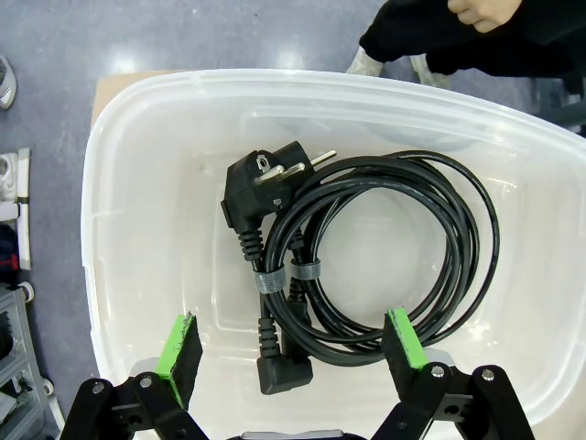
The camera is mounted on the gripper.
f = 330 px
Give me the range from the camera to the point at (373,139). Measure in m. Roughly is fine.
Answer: 0.21
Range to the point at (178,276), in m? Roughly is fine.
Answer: 0.24
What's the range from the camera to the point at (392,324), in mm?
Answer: 124
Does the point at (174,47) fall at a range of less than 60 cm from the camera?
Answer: no
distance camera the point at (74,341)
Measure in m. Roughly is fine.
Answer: 1.16
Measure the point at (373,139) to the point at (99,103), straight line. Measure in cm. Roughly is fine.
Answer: 23
